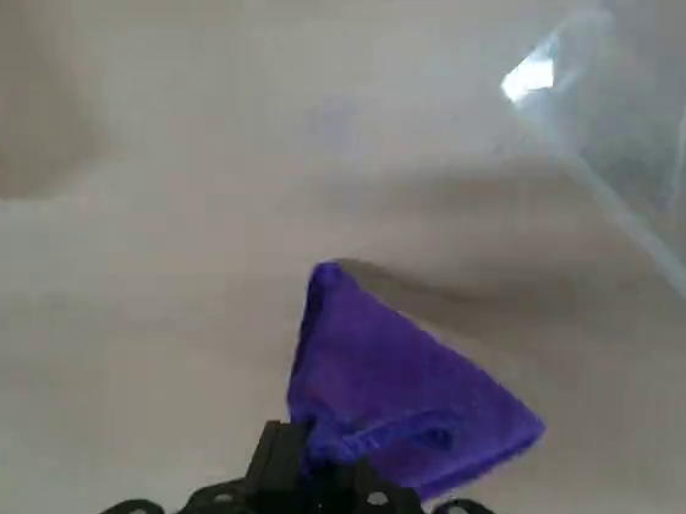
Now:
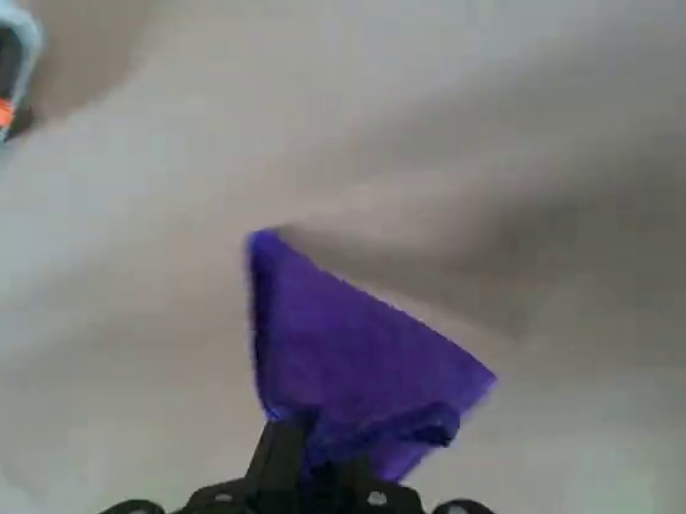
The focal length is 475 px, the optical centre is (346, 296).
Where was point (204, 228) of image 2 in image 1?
[90, 312]
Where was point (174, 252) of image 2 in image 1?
[61, 320]
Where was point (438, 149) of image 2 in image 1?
[263, 323]
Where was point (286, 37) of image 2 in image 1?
[180, 219]
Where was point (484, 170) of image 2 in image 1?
[289, 346]
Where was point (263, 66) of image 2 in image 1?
[160, 229]
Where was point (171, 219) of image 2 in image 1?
[66, 298]
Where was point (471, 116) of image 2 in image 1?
[286, 311]
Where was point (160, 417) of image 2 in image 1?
[10, 440]
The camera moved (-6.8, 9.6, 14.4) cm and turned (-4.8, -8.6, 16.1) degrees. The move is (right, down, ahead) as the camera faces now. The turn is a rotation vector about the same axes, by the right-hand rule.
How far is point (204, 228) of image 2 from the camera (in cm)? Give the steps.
In image 1: (90, 312)
Lens distortion: small
Without the rotation = (90, 312) rotated by (4.8, 8.6, -16.1) degrees = (184, 329)
Parallax in y = 329 − 228 = 101 px
Pixels from centre = 329 − 296 = 33 px
Depth = (focal length × move down − pixels from centre × move ahead) ÷ parallax = (475 × 9.6 − 33 × 14.4) ÷ 101 = (4560 − 475.2) ÷ 101 = 4084.8 ÷ 101 = 40.4 cm
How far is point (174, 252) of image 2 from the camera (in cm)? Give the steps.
In image 1: (61, 320)
Lens distortion: small
Without the rotation = (61, 320) rotated by (4.8, 8.6, -16.1) degrees = (162, 343)
Parallax in y = 343 − 252 = 91 px
Pixels from centre = 343 − 296 = 47 px
Depth = (focal length × move down − pixels from centre × move ahead) ÷ parallax = (475 × 9.6 − 47 × 14.4) ÷ 91 = (4560 − 676.8) ÷ 91 = 3883.2 ÷ 91 = 42.7 cm
